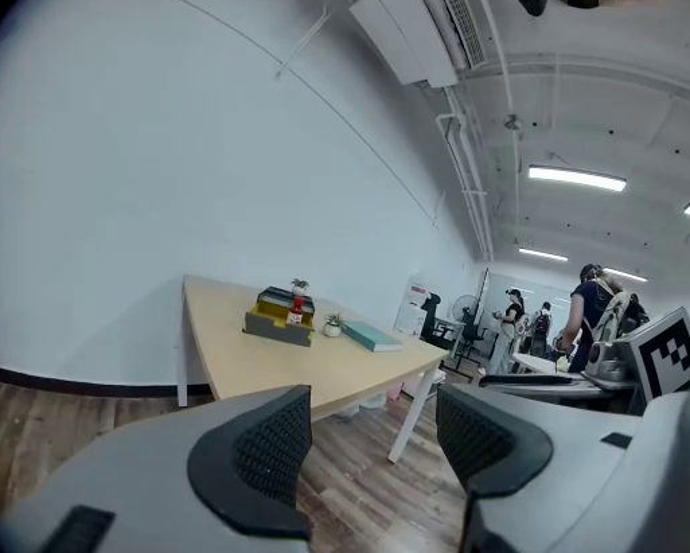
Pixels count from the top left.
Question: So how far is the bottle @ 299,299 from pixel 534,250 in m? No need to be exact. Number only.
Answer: 5.9

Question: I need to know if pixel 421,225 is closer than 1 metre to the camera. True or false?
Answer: false

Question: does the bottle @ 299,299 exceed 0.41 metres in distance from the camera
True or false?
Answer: true

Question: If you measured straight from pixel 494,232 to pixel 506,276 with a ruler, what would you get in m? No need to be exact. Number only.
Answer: 1.4

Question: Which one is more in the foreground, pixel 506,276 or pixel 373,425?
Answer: pixel 373,425

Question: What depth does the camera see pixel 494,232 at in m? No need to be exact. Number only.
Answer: 4.6

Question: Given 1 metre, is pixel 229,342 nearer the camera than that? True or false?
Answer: true

